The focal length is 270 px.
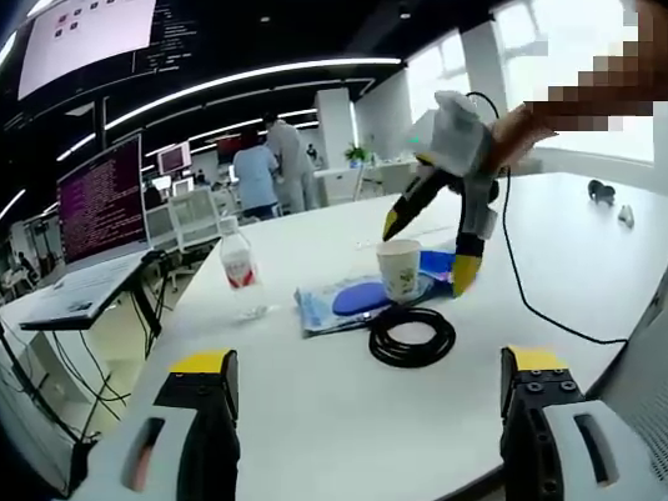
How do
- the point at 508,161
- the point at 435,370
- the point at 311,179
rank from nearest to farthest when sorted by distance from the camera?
the point at 508,161
the point at 435,370
the point at 311,179

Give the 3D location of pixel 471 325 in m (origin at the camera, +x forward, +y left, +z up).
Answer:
(0.323, -0.189, -0.107)

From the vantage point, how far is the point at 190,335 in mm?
417

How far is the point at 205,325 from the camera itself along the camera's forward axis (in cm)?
44.3

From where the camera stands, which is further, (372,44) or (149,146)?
(149,146)

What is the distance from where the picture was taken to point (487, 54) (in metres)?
2.097

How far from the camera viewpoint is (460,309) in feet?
1.195

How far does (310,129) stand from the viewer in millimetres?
5890

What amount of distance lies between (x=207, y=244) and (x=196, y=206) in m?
0.391

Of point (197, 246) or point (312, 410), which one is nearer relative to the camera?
point (312, 410)

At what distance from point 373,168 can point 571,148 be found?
2502 mm

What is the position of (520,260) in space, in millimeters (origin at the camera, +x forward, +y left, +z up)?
(448, -381, -24)

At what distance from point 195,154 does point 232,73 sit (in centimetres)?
271.0

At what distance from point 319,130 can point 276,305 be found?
237.67 inches

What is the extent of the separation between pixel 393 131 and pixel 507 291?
5.353m

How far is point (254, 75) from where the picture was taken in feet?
12.702

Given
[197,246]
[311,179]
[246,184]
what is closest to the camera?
[197,246]

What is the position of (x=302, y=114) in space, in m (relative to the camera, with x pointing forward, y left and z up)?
(5.761, 0.818, 3.255)

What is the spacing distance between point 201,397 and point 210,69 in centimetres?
460.2

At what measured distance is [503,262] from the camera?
456mm

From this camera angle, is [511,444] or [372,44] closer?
[511,444]

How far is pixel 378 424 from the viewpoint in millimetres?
220

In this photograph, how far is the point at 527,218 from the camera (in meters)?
0.655
